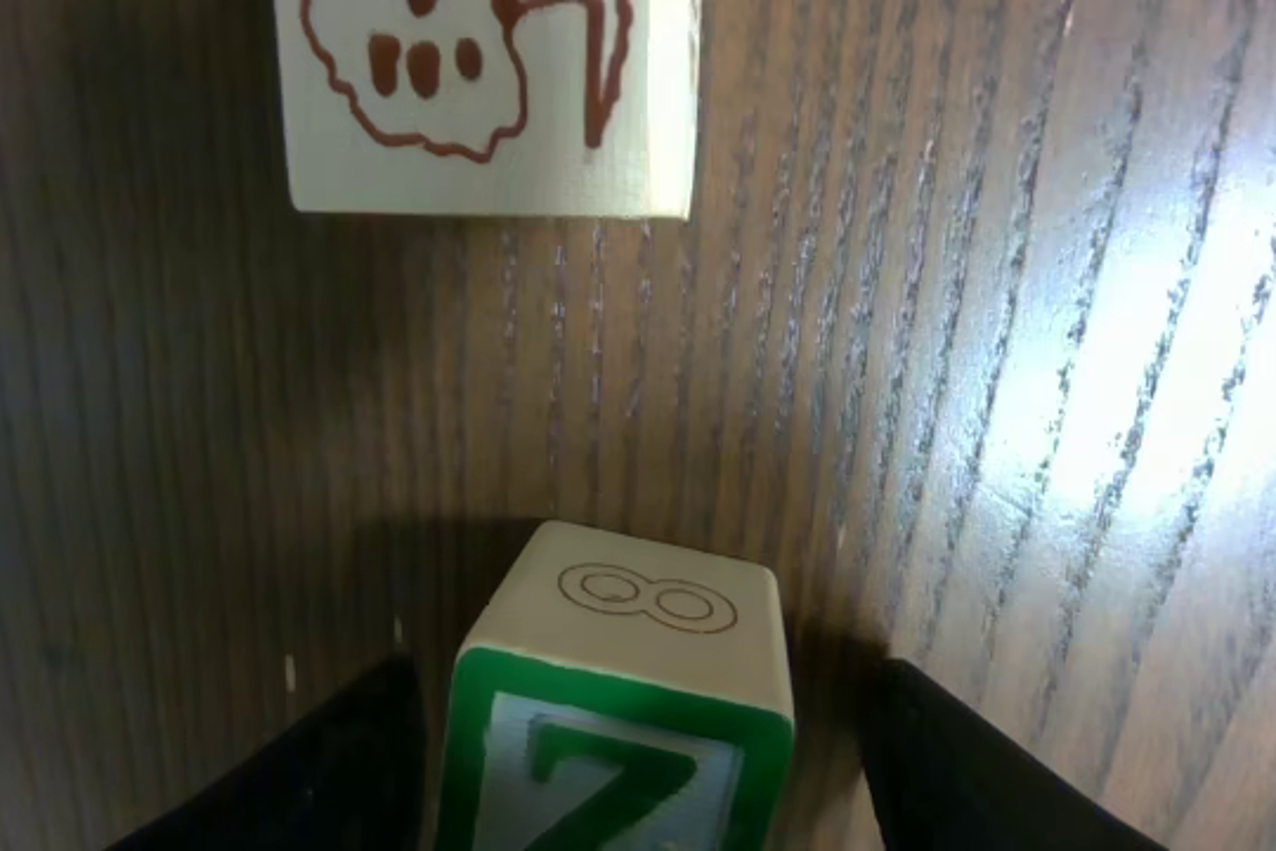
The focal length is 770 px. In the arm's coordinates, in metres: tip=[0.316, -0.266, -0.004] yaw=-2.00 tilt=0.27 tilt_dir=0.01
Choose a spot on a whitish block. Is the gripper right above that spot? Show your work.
Whitish block: at (502, 107)
Spot straight below the gripper: (638, 698)
Error right in the image ~ -0.007 m
Error up in the image ~ 0.064 m
Image right, in the arm's axes = (cos(yaw), sin(yaw)) = (cos(-2.00), sin(-2.00)) = (-0.416, -0.909)
Image up, in the arm's axes = (-sin(yaw), cos(yaw)) = (0.909, -0.416)
Move = error right * image right + error up * image up = -0.007 * (-0.416, -0.909) + 0.064 * (0.909, -0.416) = (0.061, -0.020) m
New position = tip + move = (0.316, -0.266) + (0.061, -0.020) = (0.377, -0.286) m
Distance to move = sqrt(0.061**2 + (-0.020)**2) = 0.064 m
Lined up (within 0.02 m)? 0.064 >= 0.02, so no
